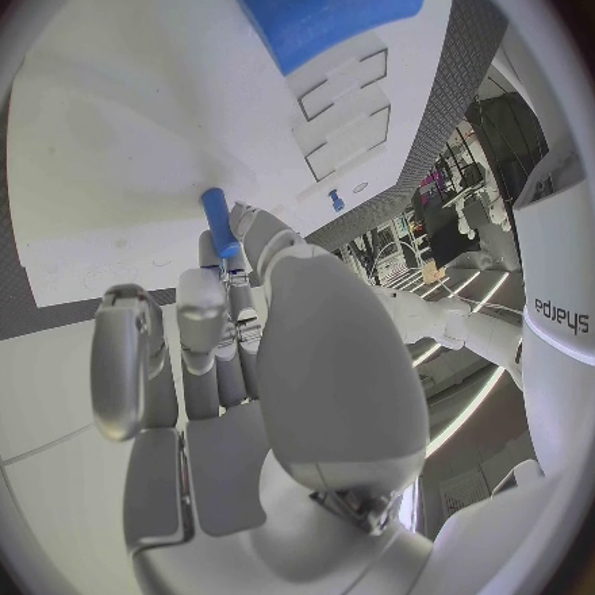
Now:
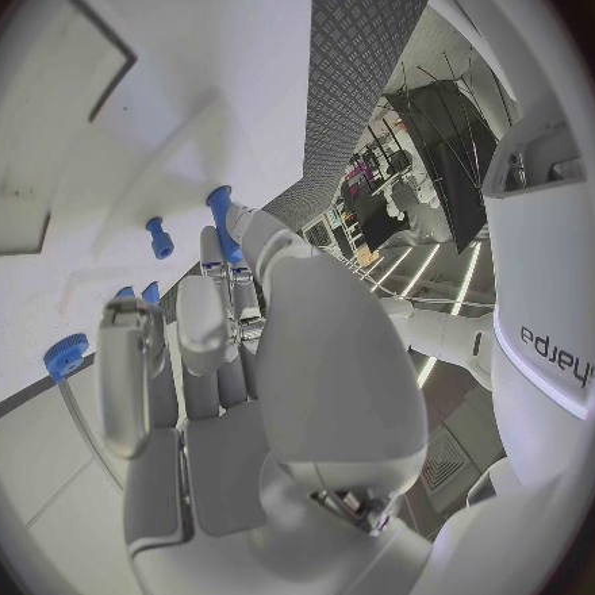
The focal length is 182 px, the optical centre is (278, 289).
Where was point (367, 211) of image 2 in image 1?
[436, 224]
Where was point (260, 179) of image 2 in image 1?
[376, 181]
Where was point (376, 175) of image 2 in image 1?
[449, 186]
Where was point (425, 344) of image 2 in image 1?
[477, 342]
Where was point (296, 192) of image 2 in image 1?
[388, 194]
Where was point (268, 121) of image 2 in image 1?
[392, 153]
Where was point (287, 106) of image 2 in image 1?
[402, 147]
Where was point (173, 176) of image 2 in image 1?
[352, 171]
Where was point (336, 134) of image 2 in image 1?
[421, 159]
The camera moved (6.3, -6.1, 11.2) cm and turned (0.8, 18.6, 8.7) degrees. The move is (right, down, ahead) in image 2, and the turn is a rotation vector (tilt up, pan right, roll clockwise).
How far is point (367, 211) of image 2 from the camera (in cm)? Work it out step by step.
Match in image 1: (436, 224)
Lens distortion: too large to triangulate
Depth by eye ≈ 263.6 cm
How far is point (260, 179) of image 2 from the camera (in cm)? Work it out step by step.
Match in image 1: (376, 181)
Lens distortion: too large to triangulate
Depth by eye ≈ 15.9 cm
